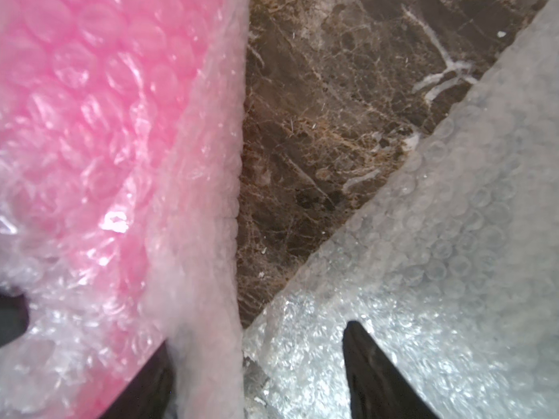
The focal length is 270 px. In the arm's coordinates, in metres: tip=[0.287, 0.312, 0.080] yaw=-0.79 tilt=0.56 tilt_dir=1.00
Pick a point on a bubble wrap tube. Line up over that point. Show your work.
Bubble wrap tube: pixel (488, 267)
Where the gripper would land: (281, 290)
Offset right in the image ~ 0.104 m
Offset up in the image ~ 0.017 m
Image right, in the arm's axes = (cos(yaw), sin(yaw)) = (cos(-0.79), sin(-0.79)) = (0.704, -0.710)
Image up, in the arm's axes = (-sin(yaw), cos(yaw)) = (0.710, 0.704)
Move = offset right * image right + offset up * image up = 0.104 * (0.704, -0.710) + 0.017 * (0.710, 0.704) = (0.085, -0.062) m
Target = tip + move = (0.287, 0.312) + (0.085, -0.062) = (0.372, 0.250) m
Length of the move = sqrt(0.085**2 + (-0.062)**2) = 0.105 m
Lined up before moving (within 0.02 m)? 0.105 >= 0.02, so no
